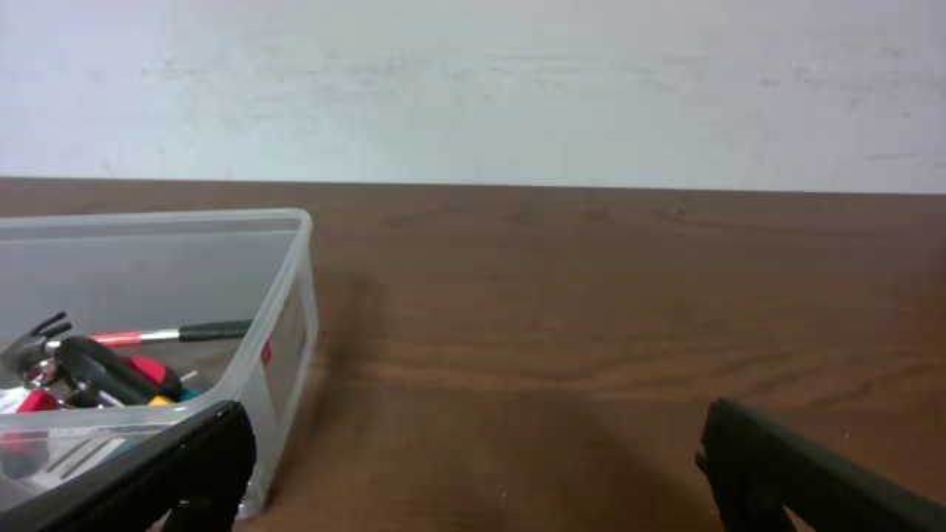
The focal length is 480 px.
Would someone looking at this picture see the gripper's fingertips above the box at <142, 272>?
No.
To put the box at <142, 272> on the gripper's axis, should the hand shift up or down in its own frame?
Down.
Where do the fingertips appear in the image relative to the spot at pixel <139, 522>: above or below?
Above.
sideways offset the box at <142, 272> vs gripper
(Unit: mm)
239 mm left.
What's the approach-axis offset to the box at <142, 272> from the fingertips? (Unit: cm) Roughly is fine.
Approximately 24 cm.
